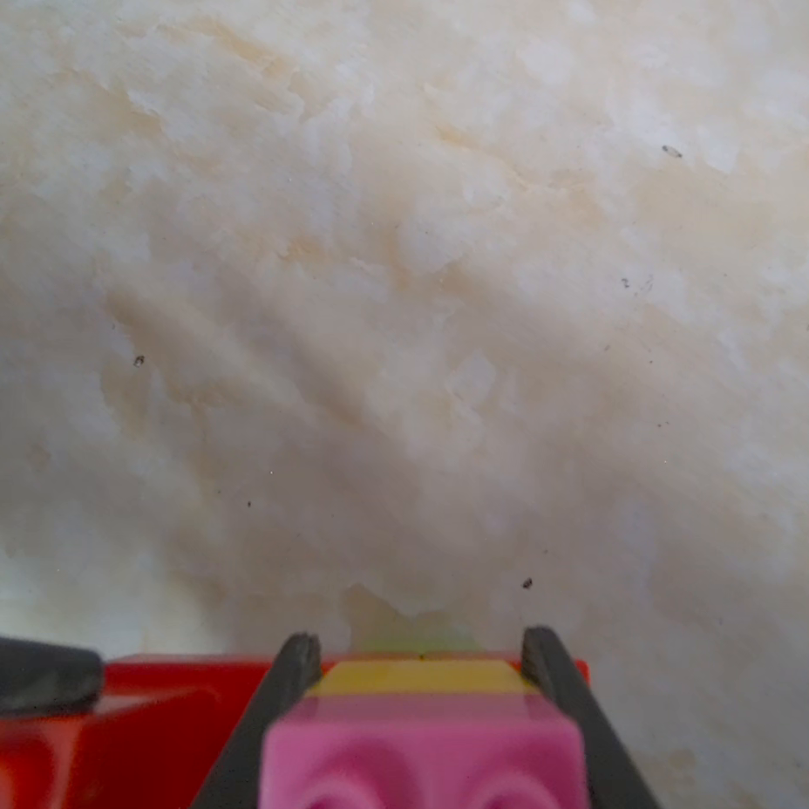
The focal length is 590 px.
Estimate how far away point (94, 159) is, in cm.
22.4
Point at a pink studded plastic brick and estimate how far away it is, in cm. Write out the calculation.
Position in the image: (401, 784)
Edges: (260, 785), (585, 785)
Apparent span = 585 - 260 = 325 px
True span: about 3.1 cm
Distance from the camera = focal length * true span / apparent span = 590 * 3.1 / 325 = 5.6 cm
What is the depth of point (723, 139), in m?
0.231
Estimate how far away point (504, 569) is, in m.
0.173
